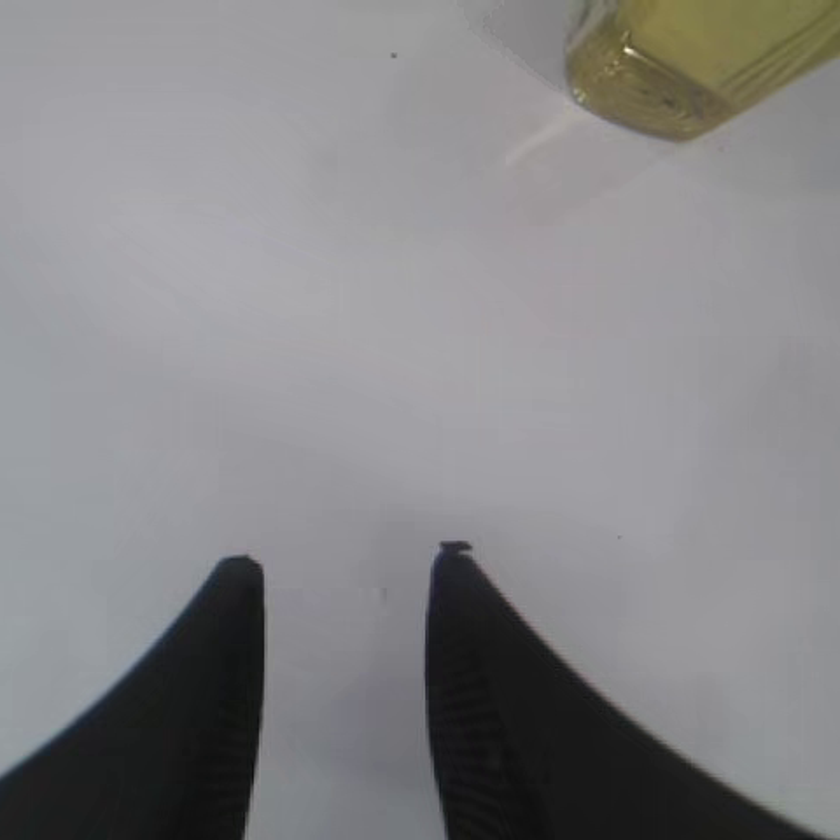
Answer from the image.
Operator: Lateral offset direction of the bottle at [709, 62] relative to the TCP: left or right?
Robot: Right, that's it.
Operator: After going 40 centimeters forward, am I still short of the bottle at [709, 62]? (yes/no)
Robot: No
